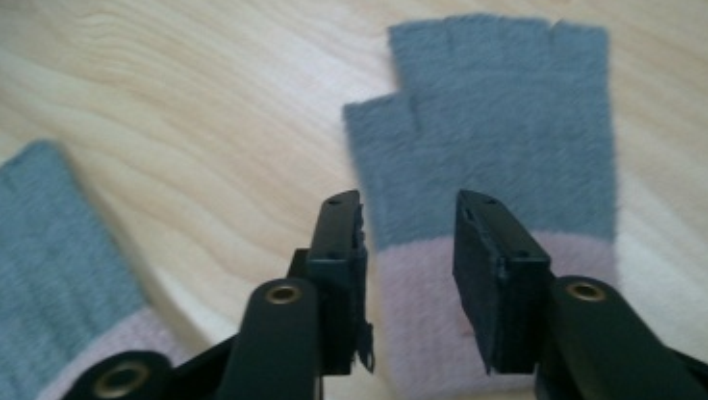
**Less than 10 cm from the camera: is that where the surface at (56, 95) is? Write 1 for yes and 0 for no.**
0

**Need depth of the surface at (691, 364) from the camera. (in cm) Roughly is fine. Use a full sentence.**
The estimated depth of the surface at (691, 364) from the camera is 6 cm.

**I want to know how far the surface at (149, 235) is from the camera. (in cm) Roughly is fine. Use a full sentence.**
From the viewpoint of this photo, the surface at (149, 235) is 18 cm away.

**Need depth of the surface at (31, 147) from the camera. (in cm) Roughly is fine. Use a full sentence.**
Measured from the camera, the surface at (31, 147) is 19 cm away.

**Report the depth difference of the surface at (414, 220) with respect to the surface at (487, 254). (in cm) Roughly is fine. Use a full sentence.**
The range offset of the surface at (414, 220) beyond the surface at (487, 254) is 9 cm.

